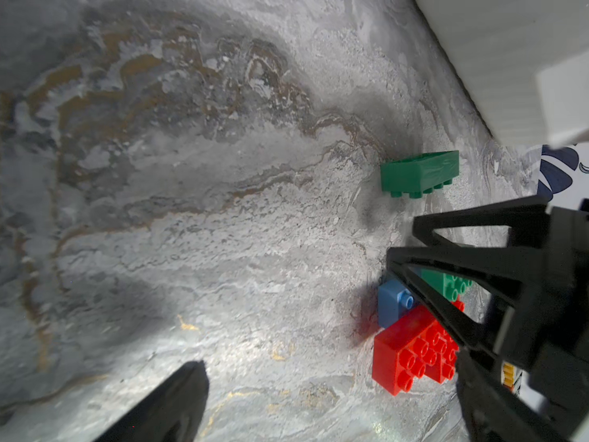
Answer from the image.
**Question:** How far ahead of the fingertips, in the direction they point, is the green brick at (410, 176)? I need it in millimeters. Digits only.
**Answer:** 117

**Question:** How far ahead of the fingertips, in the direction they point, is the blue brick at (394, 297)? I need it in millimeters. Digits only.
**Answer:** 93

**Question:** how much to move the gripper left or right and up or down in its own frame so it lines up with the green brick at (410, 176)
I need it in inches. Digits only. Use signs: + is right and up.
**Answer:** 2.2, 1.3

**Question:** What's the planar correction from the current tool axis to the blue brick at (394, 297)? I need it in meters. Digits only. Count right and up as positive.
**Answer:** 0.047, -0.046

